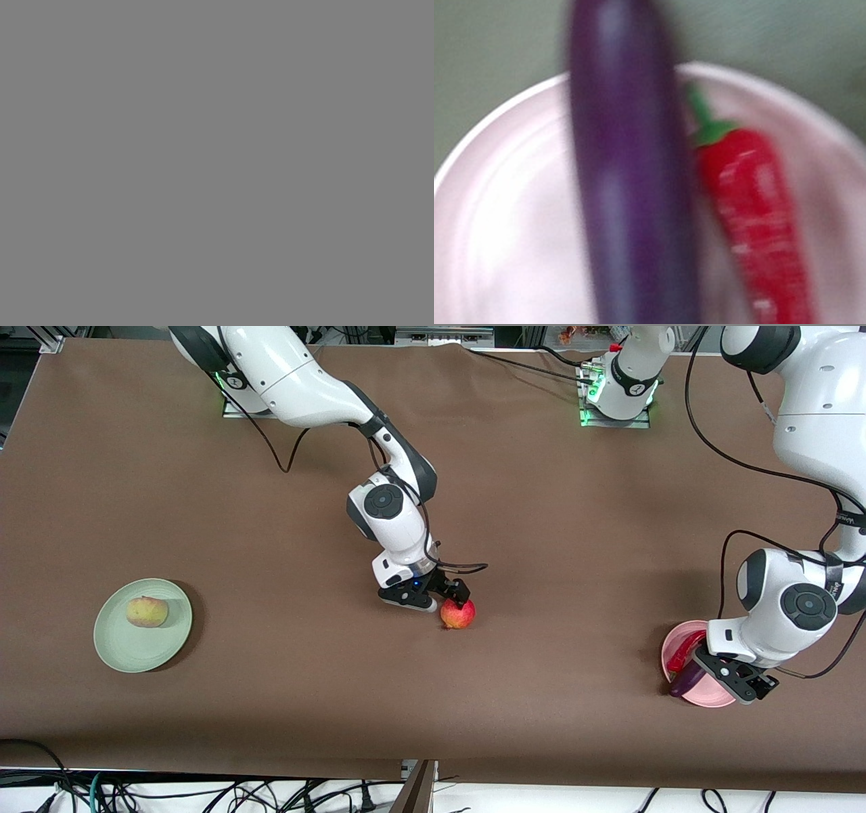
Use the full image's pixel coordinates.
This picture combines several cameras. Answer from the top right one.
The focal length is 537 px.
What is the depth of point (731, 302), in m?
0.208
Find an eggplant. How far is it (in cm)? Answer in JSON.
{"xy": [634, 261], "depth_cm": 17.0}
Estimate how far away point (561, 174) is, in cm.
21.7
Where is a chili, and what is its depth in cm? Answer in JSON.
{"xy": [763, 254], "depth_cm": 18.6}
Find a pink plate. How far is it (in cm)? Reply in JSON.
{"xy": [494, 288], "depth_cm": 23.2}
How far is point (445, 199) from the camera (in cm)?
22.0
